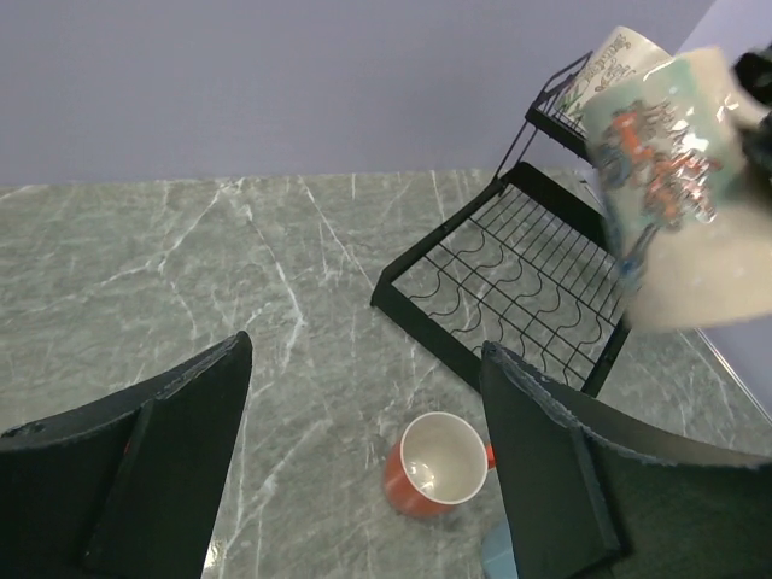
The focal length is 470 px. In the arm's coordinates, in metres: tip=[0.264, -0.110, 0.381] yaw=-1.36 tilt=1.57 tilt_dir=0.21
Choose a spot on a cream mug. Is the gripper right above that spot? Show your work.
Cream mug: pixel (688, 205)
Where the gripper would land: (269, 560)
Offset right in the picture: about 0.156 m
Offset up in the picture: about 0.101 m
Picture right, in the arm's axes = (cos(yaw), sin(yaw)) = (cos(-1.36), sin(-1.36)) = (0.209, -0.978)
Picture up, in the arm's axes = (-sin(yaw), cos(yaw)) = (0.978, 0.209)
Move = offset right * picture right + offset up * picture up = 0.156 * (0.209, -0.978) + 0.101 * (0.978, 0.209) = (0.131, -0.131) m
Target = tip + move = (0.264, -0.110) + (0.131, -0.131) = (0.395, -0.241) m
Length of the move = sqrt(0.131^2 + (-0.131)^2) = 0.185 m
Lined up (within 0.02 m)? 0.185 >= 0.02, so no
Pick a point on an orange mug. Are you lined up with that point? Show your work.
Orange mug: pixel (440, 461)
Where the gripper would land: (269, 560)
Offset right in the picture: about 0.158 m
Offset up in the picture: about 0.096 m
Picture right, in the arm's axes = (cos(yaw), sin(yaw)) = (cos(-1.36), sin(-1.36)) = (0.209, -0.978)
Picture up, in the arm's axes = (-sin(yaw), cos(yaw)) = (0.978, 0.209)
Move = offset right * picture right + offset up * picture up = 0.158 * (0.209, -0.978) + 0.096 * (0.978, 0.209) = (0.127, -0.134) m
Target = tip + move = (0.264, -0.110) + (0.127, -0.134) = (0.391, -0.244) m
Length of the move = sqrt(0.127^2 + (-0.134)^2) = 0.185 m
Lined up (within 0.02 m)? 0.185 >= 0.02, so no
